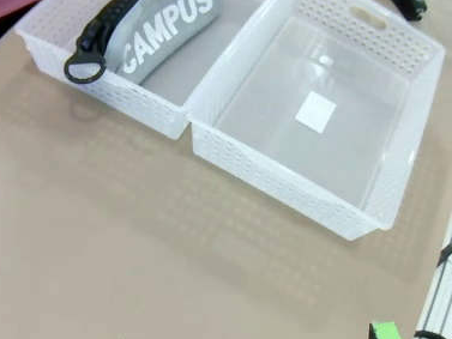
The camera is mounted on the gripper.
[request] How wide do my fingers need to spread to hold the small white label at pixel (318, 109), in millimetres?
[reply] 35 millimetres or so.
